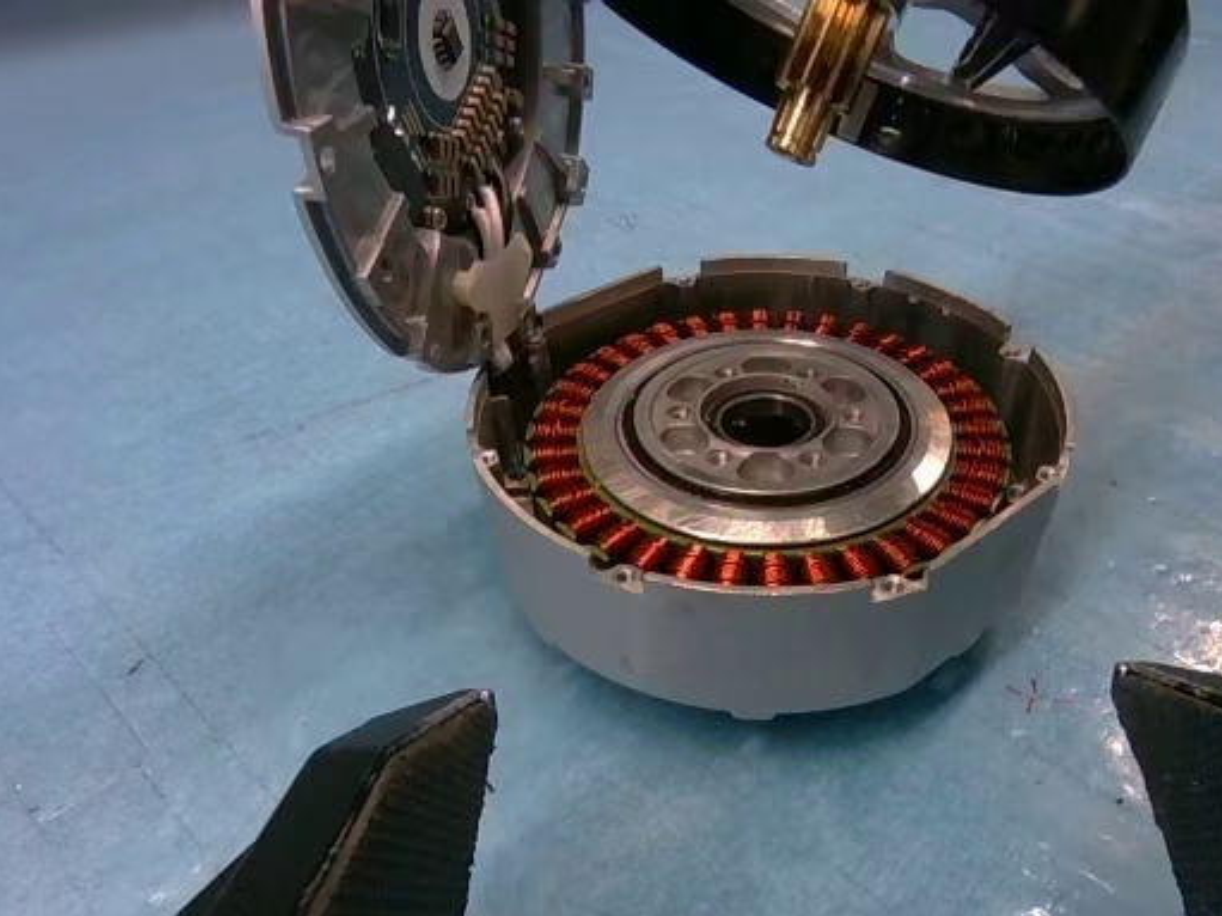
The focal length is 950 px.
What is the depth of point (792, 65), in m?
0.129
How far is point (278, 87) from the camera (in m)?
0.088
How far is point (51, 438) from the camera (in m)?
0.185
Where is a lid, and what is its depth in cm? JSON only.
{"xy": [431, 108], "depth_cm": 11.9}
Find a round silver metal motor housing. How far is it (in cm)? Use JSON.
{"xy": [759, 441], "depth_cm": 15.3}
